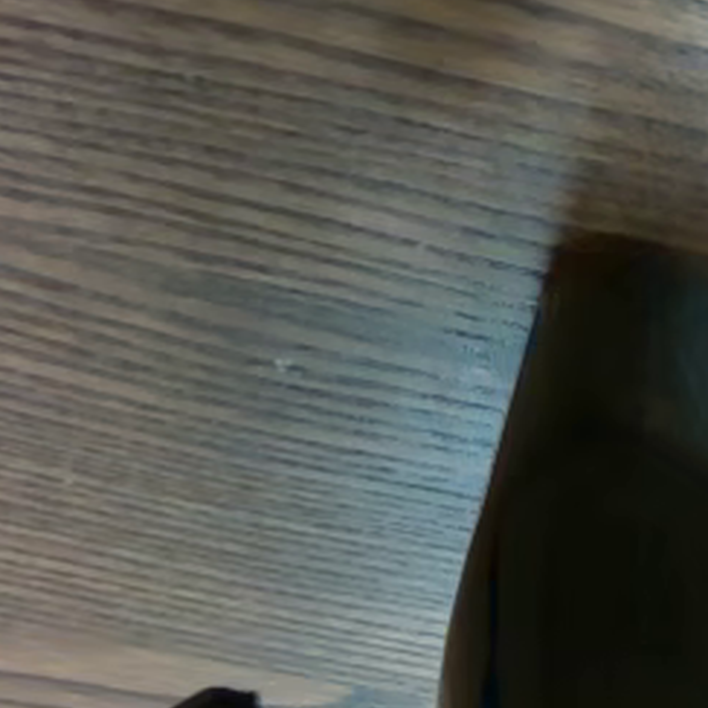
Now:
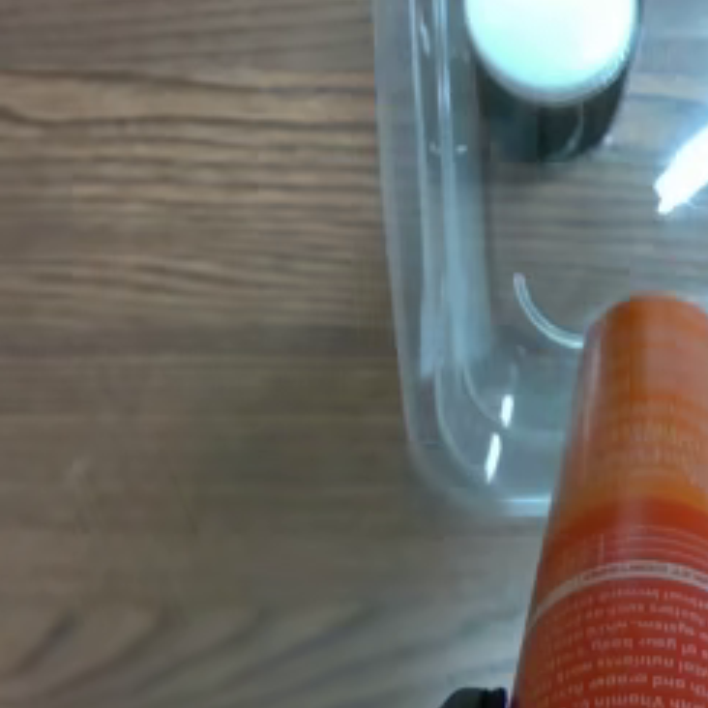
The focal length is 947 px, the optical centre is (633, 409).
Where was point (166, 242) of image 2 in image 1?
out of view
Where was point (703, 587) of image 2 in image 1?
moved
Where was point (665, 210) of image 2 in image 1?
out of view
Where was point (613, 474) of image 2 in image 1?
moved
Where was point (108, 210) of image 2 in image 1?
out of view
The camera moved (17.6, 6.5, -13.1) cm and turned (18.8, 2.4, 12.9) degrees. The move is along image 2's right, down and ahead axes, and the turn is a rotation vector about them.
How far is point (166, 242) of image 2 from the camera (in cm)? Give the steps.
Match in image 1: out of view, so can't triangulate
Depth by eye ≈ 27.3 cm
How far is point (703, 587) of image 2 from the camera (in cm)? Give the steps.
Match in image 1: it moved, so can't triangulate
Depth by eye ≈ 9.9 cm
